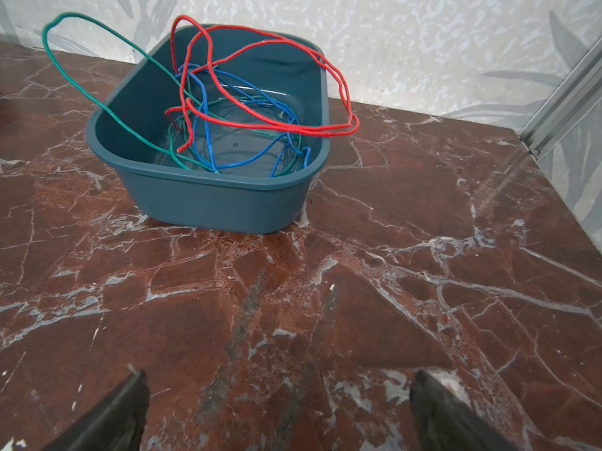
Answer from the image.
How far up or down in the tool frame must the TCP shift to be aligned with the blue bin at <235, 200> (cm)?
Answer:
up by 2.7
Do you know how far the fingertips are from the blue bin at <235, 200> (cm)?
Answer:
11.2
